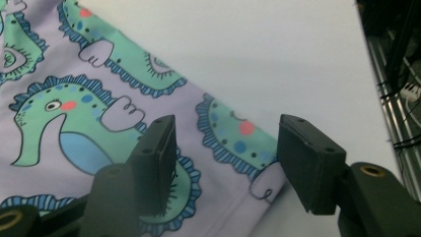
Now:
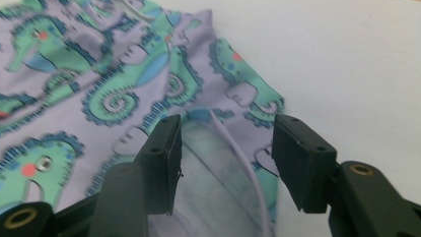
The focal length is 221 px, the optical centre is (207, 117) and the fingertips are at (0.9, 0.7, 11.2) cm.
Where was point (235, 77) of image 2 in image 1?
[86, 36]
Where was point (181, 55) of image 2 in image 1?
[17, 23]
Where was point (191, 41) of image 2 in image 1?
[30, 5]
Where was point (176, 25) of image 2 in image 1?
out of view
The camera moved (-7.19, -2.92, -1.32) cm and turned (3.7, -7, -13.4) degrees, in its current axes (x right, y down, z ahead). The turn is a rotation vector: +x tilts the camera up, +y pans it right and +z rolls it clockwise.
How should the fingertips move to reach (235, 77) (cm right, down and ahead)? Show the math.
In image 1: (86, 36)
Lens distortion: small
Without the rotation = (86, 36) rotated by (-3.7, 7, 13.4) degrees = (140, 35)
Disparity in x = 140 - 235 = -95 px
Pixels from centre = 140 - 207 = -67 px
Depth = (focal length · move right - pixels from centre · move ahead) / disparity = (221 · (-7.19) - (-67) · (-1.32)) / (-95) = (-1588.99 - 88.44) / (-95) = -1677.43 / (-95) = 17.7 cm
Right of the camera = (x - centre x) · depth / focal length = (235 - 207) · 17.7 / 221 = 2.2 cm
Down from the camera = (y - centre y) · depth / focal length = (77 - 117) · 17.7 / 221 = -3.2 cm
From the fingertips = (right, down, depth) - fingertips = (2.2, -3.2, 17.7) - (0.9, 0.7, 11.2) = (1.3, -3.9, 6.5) cm
Between the fingers? no
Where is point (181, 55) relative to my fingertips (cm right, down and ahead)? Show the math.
In image 1: (17, 23)
Lens distortion: small
Without the rotation = (17, 23) rotated by (-3.7, 7, 13.4) degrees = (85, 13)
Disparity in x = 85 - 181 = -96 px
Pixels from centre = 85 - 207 = -122 px
Depth = (focal length · move right - pixels from centre · move ahead) / disparity = (221 · (-7.19) - (-122) · (-1.32)) / (-96) = (-1588.99 - 161.04) / (-96) = -1750.03 / (-96) = 18.2 cm
Right of the camera = (x - centre x) · depth / focal length = (181 - 207) · 18.2 / 221 = -2.1 cm
Down from the camera = (y - centre y) · depth / focal length = (55 - 117) · 18.2 / 221 = -5.1 cm
From the fingertips = (right, down, depth) - fingertips = (-2.1, -5.1, 18.2) - (0.9, 0.7, 11.2) = (-3.0, -5.8, 7.0) cm
Between the fingers? no
